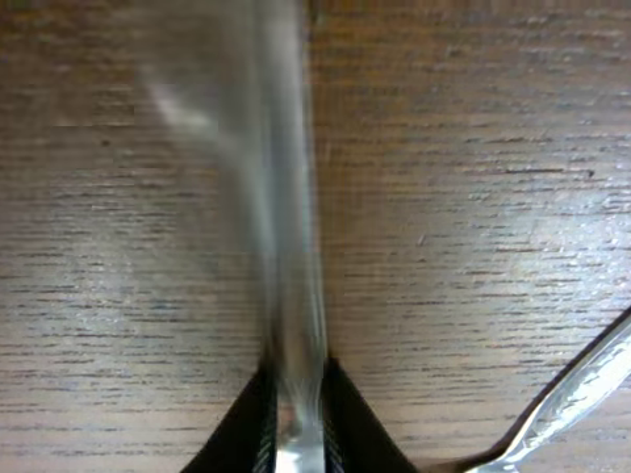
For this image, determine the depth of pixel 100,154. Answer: It's 2.6 in away.
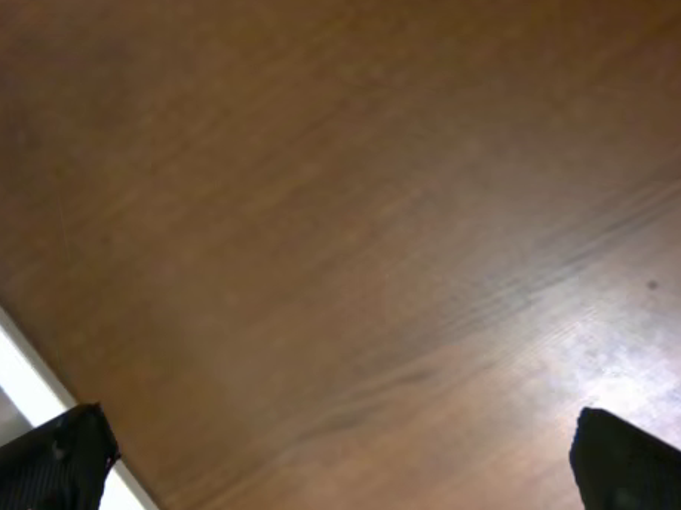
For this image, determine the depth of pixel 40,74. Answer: It's 9.5 in away.
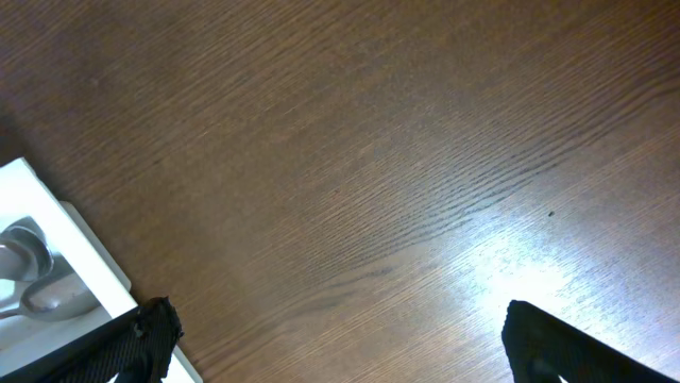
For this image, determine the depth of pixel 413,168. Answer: It's 10.5 in away.
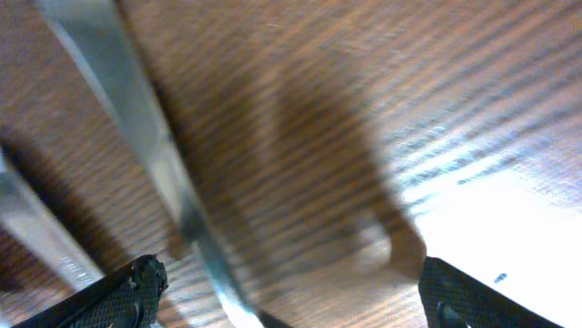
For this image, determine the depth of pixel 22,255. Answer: It's 4.1 in away.
